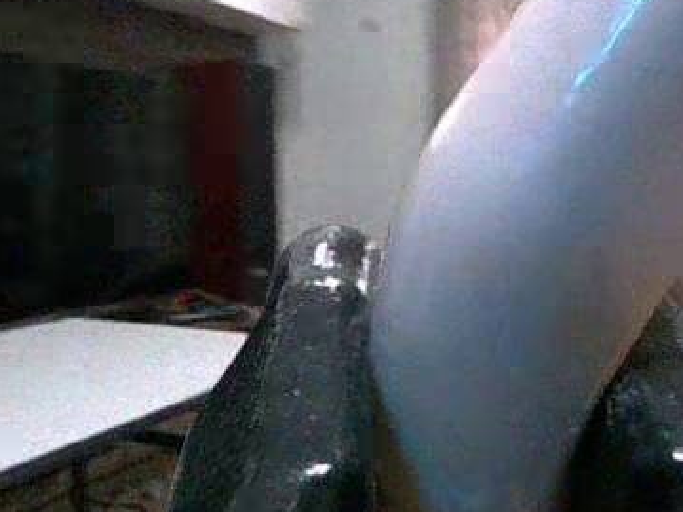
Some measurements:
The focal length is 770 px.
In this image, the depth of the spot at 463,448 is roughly 0.06 m.
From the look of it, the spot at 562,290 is 0.06 m from the camera.
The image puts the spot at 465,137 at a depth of 0.06 m.
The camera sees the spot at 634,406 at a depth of 0.06 m.
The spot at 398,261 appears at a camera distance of 0.07 m.
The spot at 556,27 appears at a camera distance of 0.06 m.
